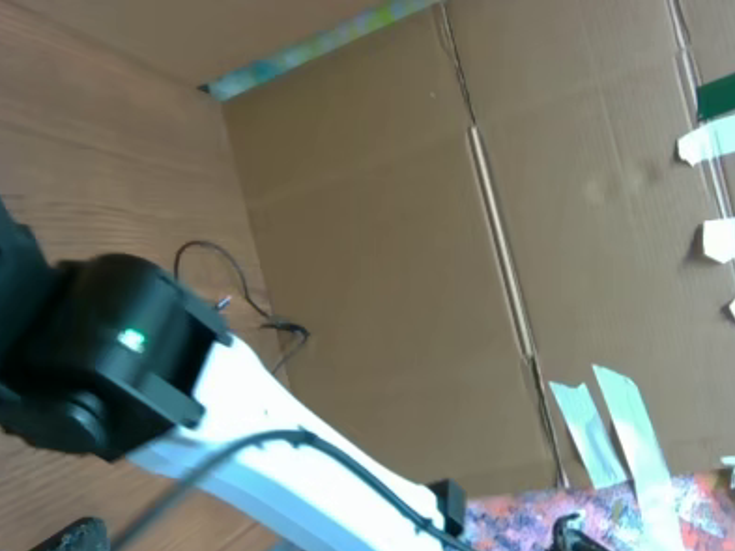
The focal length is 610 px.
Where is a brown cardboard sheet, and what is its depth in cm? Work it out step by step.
Pixel: (348, 131)
Opposite edges: (274, 302), (492, 248)
Apparent size = √((492 − 274)² + (302 − 248)²) = 225 px
True size ≈ 41.3 cm
Depth = focal length × true size / apparent size = 610 × 41.3 / 225 = 112.0 cm
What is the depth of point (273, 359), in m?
1.129
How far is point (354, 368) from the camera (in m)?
1.108
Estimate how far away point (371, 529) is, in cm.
33.3
